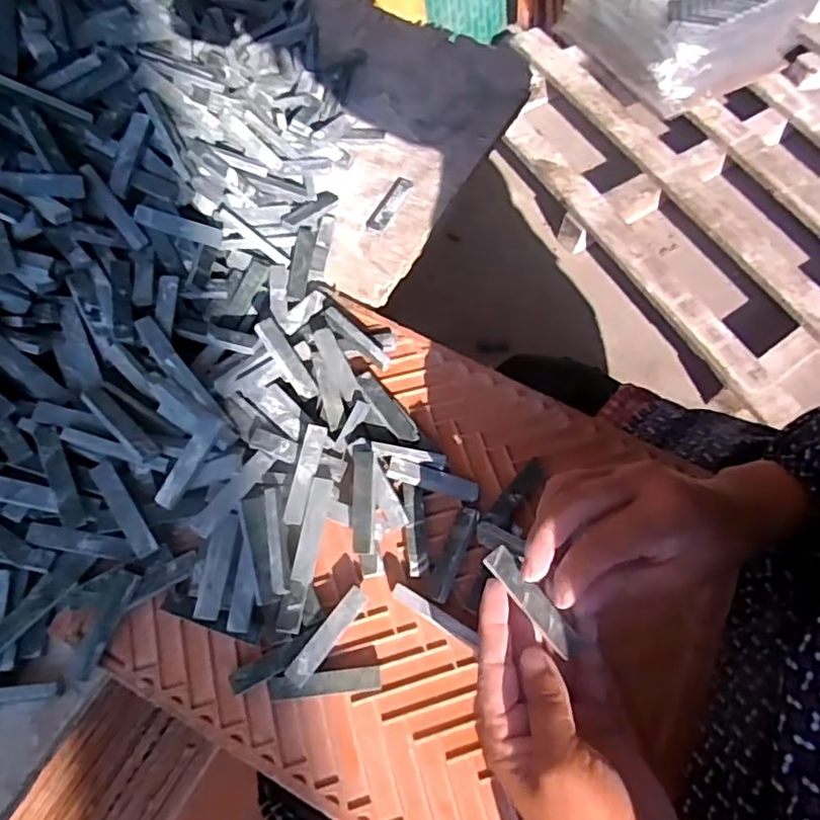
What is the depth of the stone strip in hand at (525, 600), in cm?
32.2
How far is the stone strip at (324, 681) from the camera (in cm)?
35.9
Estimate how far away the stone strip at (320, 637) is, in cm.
36.9
